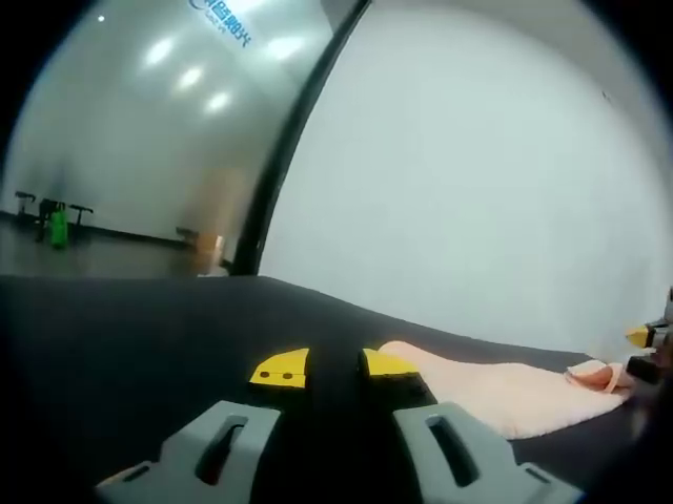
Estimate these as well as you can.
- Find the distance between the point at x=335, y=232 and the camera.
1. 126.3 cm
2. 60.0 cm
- 2
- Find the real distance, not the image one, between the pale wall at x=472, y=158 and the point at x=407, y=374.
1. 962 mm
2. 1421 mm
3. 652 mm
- 3
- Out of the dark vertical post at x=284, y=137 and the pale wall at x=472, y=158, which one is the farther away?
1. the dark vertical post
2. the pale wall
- 1
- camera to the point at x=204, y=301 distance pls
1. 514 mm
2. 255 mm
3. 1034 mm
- 2
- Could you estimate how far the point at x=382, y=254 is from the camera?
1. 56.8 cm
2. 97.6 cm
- 1
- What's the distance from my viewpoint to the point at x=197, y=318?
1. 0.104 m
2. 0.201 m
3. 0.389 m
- 2
